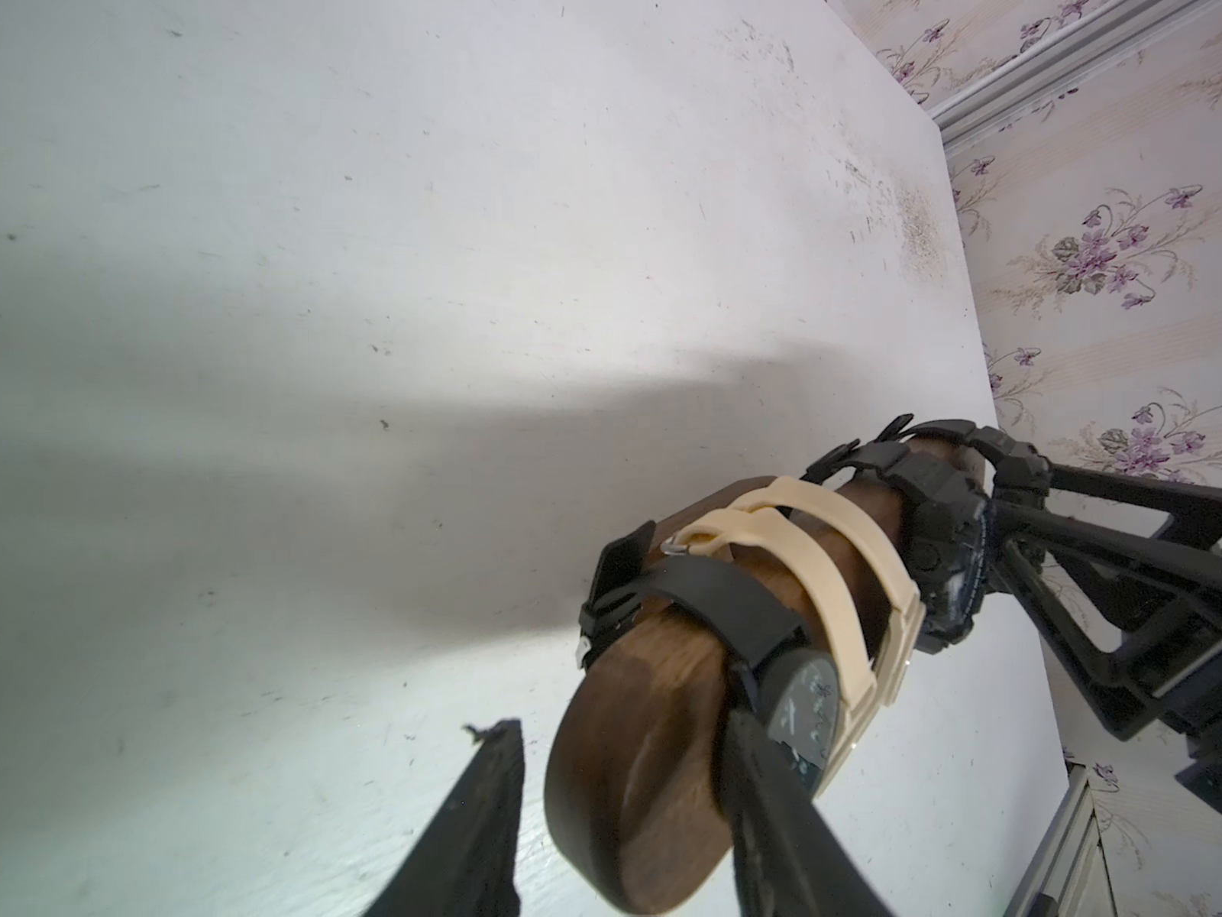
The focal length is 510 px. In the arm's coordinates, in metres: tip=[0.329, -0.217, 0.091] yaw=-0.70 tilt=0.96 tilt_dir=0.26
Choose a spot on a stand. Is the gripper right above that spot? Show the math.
Stand: at (635, 794)
Going straight down, the gripper lands at: (629, 743)
Error right in the picture ≈ -0.002 m
Error up in the picture ≈ -0.007 m
Picture right, in the arm's axes = (cos(yaw), sin(yaw)) = (cos(-0.70), sin(-0.70)) = (0.765, -0.644)
Picture up, in the arm's axes = (-sin(yaw), cos(yaw)) = (0.644, 0.765)
Move = error right × picture right + error up × picture up = -0.002 × (0.765, -0.644) + (-0.007) × (0.644, 0.765) = (-0.006, -0.004) m
Goal = tip + move = (0.329, -0.217) + (-0.006, -0.004) = (0.323, -0.221) m
Length of the move = √((-0.006)² + (-0.004)²) = 0.007 m
Lined up (within 0.02 m)? 0.007 < 0.02, so yes
